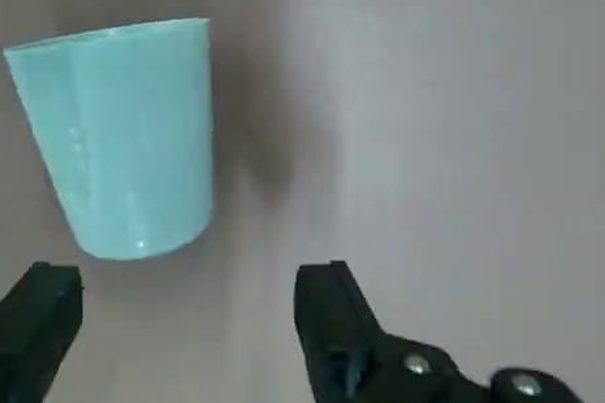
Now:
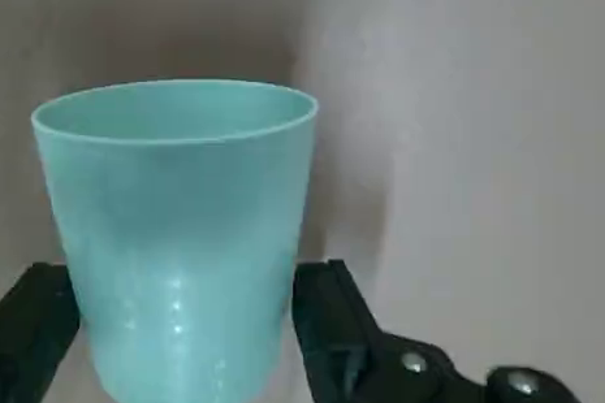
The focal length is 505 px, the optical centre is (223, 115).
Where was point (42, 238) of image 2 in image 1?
[37, 163]
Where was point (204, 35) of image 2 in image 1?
out of view
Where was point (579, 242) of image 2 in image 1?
[446, 114]
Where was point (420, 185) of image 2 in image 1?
[318, 84]
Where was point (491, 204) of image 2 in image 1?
[374, 93]
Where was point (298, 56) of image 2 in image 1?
out of view
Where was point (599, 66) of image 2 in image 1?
out of view
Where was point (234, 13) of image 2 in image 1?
out of view
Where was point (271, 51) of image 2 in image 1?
out of view
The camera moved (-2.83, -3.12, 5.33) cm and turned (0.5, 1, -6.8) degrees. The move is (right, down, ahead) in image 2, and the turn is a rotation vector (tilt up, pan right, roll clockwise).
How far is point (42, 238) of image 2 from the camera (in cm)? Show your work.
Same point in image 1: (37, 163)
Lens distortion: small
Corrected for the turn = (37, 163) rotated by (-0.5, -1, 6.8) degrees = (22, 145)
Parallax in y = 145 − 238 = -93 px
Pixels from centre = 145 − 115 = 30 px
Depth = (focal length × move down − pixels from centre × move ahead) / parallax = (505 × (-3.12) − 30 × 5.33) / (-93) = (-1575.6 − 159.9) / (-93) = -1735.5 / (-93) = 18.7 cm
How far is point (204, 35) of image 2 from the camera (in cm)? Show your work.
Same point in image 1: out of view, so can't triangulate
Estimated depth ≈ 17.2 cm
